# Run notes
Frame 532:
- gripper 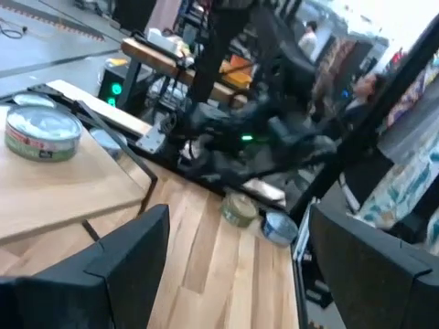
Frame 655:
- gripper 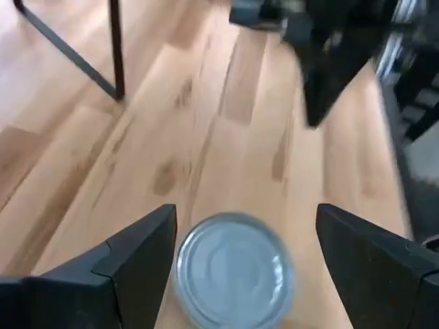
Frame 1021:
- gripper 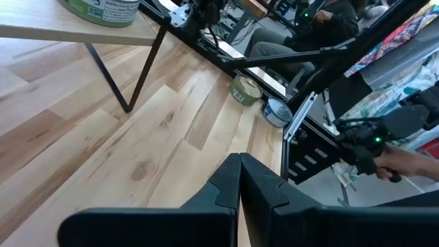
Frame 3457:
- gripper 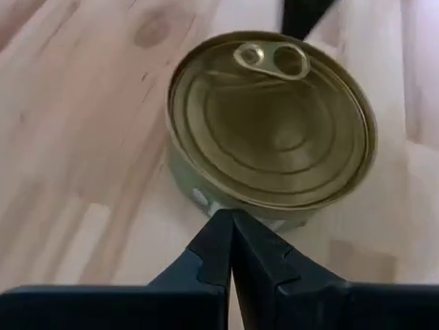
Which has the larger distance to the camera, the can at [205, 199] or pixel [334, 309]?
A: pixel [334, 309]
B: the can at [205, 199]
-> B
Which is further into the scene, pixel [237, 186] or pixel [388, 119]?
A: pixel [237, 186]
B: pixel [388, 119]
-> B
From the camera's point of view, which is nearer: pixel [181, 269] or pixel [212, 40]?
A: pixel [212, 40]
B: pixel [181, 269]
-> B
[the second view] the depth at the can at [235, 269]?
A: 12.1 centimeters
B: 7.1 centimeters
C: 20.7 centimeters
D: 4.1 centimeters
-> C
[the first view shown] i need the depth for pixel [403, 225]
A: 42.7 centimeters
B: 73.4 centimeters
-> B
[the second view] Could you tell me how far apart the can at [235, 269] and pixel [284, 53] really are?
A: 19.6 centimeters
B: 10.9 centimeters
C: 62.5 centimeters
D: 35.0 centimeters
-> D
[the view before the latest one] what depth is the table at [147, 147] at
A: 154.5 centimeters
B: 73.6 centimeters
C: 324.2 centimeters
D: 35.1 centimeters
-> D
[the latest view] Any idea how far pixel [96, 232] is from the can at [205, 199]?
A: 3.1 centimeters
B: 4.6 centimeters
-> B
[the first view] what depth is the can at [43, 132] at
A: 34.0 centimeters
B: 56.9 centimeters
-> A
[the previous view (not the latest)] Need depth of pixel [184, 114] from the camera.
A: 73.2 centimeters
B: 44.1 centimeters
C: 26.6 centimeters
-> B
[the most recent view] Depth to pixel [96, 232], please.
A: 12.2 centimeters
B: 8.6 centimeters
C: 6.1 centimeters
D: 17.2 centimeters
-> A
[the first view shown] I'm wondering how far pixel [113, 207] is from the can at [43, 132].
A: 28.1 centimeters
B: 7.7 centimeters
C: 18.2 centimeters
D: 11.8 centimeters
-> D
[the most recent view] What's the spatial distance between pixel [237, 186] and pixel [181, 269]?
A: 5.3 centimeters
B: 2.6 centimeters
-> A
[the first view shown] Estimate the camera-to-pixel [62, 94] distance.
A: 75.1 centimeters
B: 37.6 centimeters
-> A
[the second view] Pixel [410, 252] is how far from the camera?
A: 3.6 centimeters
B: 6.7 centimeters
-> B
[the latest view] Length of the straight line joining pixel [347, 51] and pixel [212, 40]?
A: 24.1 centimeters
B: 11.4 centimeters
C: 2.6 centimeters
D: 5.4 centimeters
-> B
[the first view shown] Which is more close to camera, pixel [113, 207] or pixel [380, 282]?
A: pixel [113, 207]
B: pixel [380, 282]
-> B
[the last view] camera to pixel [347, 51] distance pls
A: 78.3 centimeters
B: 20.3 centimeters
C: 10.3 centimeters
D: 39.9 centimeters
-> B
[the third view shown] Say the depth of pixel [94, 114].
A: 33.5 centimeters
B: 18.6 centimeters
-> A
